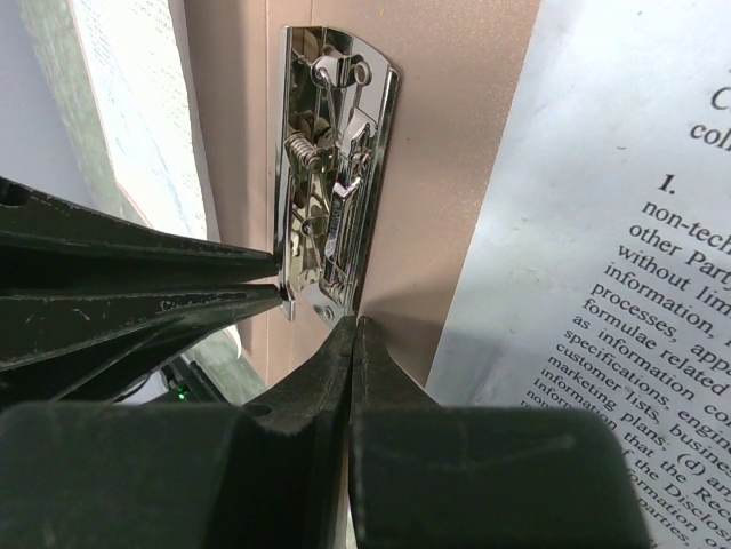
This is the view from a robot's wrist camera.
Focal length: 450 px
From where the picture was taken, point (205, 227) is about 21.8 cm away.
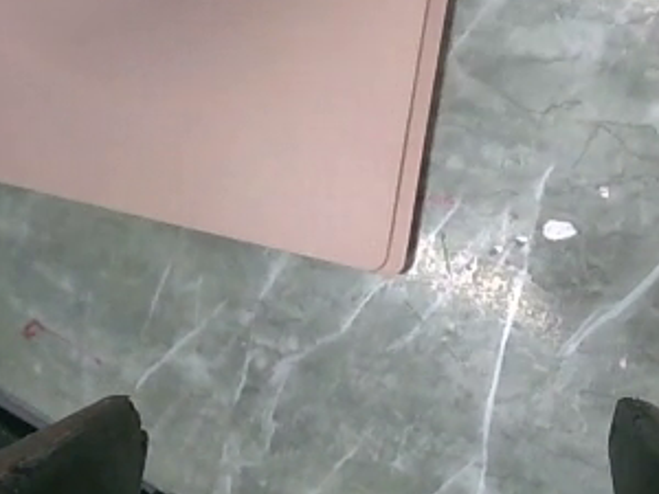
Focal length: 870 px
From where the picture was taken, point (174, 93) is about 28.4 cm away.
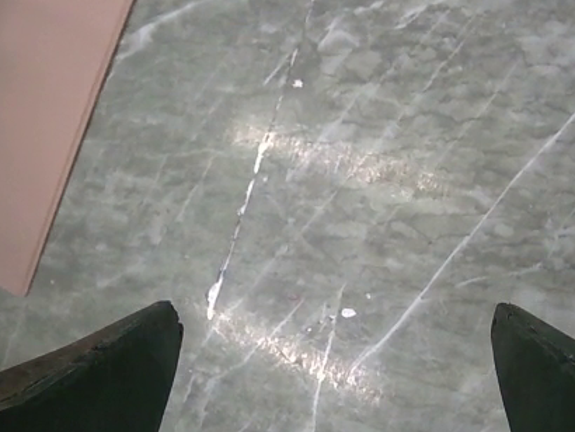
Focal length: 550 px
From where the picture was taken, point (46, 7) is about 43.1 cm away.
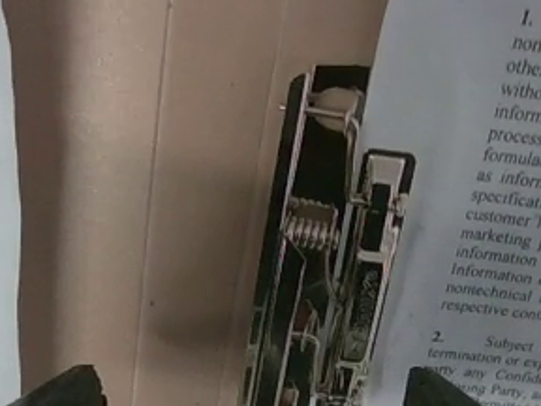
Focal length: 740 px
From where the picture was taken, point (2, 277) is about 16.2 cm away.
